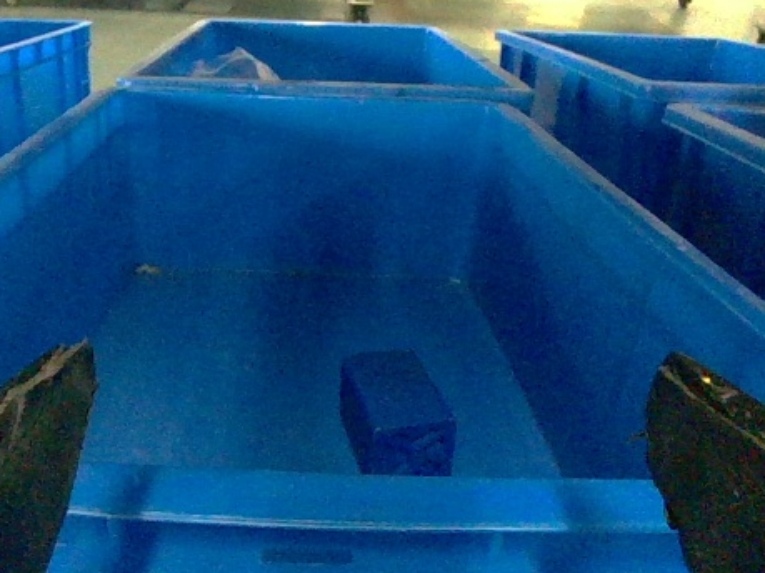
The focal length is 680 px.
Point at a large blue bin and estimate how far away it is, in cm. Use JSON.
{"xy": [394, 55], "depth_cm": 95.9}
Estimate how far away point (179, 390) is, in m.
0.432
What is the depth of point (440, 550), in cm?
15.3
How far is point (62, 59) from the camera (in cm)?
86.8
